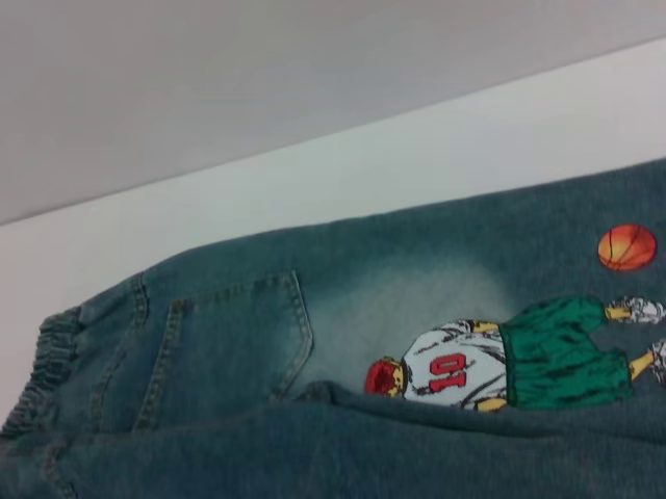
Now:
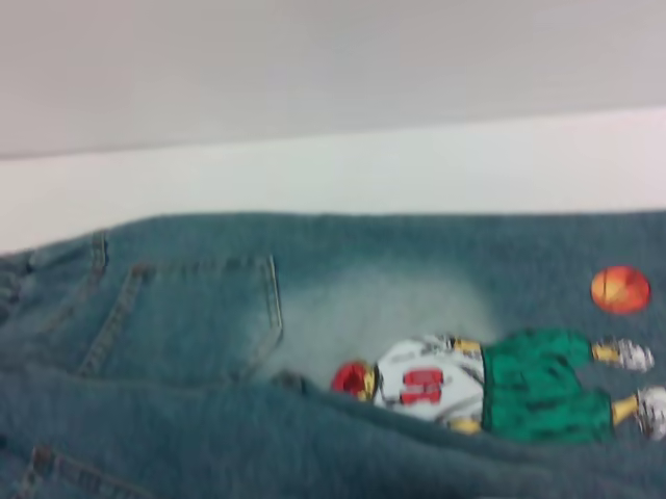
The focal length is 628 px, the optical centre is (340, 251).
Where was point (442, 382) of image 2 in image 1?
[466, 365]
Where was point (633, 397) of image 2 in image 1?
[648, 352]
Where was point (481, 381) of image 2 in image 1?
[502, 358]
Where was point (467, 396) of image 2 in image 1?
[491, 375]
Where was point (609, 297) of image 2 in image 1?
[616, 258]
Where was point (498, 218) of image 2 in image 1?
[501, 197]
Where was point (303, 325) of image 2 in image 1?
[332, 333]
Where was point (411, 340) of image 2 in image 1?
[433, 330]
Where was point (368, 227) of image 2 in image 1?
[380, 227]
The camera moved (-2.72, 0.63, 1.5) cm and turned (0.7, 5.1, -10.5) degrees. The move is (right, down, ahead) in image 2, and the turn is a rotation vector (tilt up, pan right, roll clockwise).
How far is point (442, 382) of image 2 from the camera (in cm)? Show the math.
In image 1: (466, 365)
Lens distortion: small
Without the rotation = (466, 365) rotated by (-0.7, -5.1, 10.5) degrees = (386, 387)
Parallax in x = 386 - 442 = -56 px
Pixels from centre = 386 - 340 = 46 px
Depth = (focal length · move right - pixels from centre · move ahead) / parallax = (628 · (-2.72) - 46 · 1.5) / (-56) = (-1708.16 - 69) / (-56) = -1777.16 / (-56) = 31.7 cm
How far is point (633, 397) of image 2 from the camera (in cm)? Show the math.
In image 1: (648, 352)
Lens distortion: small
Without the rotation = (648, 352) rotated by (-0.7, -5.1, 10.5) degrees = (559, 404)
Parallax in x = 559 - 633 = -74 px
Pixels from centre = 559 - 340 = 219 px
Depth = (focal length · move right - pixels from centre · move ahead) / parallax = (628 · (-2.72) - 219 · 1.5) / (-74) = (-1708.16 - 328.5) / (-74) = -2036.66 / (-74) = 27.5 cm
